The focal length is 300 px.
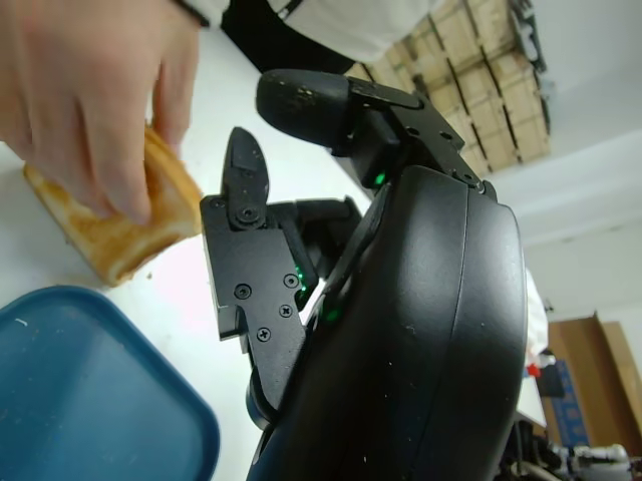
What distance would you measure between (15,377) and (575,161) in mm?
3791

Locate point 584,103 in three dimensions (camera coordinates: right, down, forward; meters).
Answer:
(2.327, -1.139, 2.534)

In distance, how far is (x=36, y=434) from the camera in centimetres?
15.0

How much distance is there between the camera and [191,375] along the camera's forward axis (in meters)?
0.23

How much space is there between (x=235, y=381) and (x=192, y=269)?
102mm

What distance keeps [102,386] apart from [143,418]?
3.4 cm

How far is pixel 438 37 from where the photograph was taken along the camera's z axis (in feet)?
7.69

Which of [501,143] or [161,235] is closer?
[161,235]

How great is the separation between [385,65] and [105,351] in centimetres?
292.9

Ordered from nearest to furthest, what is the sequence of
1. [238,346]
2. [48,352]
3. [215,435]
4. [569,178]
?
[48,352] → [215,435] → [238,346] → [569,178]

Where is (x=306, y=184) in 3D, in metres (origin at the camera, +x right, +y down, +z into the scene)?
(-0.010, -0.081, 0.474)

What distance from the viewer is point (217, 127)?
0.35 m

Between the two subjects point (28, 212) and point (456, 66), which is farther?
point (456, 66)

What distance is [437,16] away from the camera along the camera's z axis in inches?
89.02

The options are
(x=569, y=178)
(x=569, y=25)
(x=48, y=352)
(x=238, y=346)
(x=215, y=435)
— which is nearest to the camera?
(x=48, y=352)

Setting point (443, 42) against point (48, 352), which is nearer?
point (48, 352)

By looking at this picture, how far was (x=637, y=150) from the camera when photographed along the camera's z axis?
8.433 ft

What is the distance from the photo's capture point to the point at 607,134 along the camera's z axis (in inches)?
102.07

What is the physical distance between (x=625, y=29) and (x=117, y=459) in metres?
3.57

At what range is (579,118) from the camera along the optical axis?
8.552 ft

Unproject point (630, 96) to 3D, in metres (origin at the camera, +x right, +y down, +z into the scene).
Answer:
(2.622, -1.155, 2.387)

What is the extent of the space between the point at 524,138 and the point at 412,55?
1.24 m

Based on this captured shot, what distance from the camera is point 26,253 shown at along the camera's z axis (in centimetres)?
17.5
